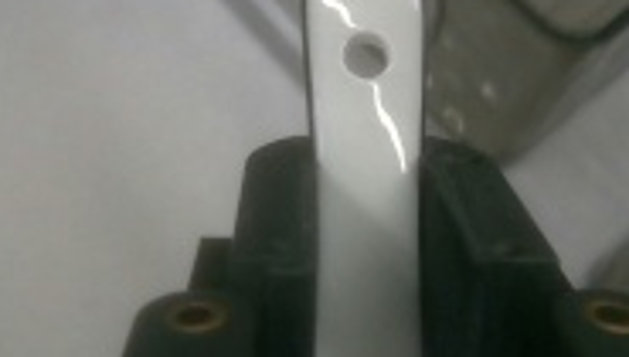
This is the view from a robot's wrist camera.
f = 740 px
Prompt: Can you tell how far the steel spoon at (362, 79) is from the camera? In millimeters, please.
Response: Approx. 89mm.

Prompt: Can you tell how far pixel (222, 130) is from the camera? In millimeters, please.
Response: Approx. 226mm.

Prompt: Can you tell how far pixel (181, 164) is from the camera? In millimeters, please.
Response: Approx. 222mm.

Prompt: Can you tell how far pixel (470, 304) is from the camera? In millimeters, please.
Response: Approx. 76mm.

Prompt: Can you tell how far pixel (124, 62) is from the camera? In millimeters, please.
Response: Approx. 233mm.

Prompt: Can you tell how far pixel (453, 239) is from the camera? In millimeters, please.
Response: Approx. 80mm.

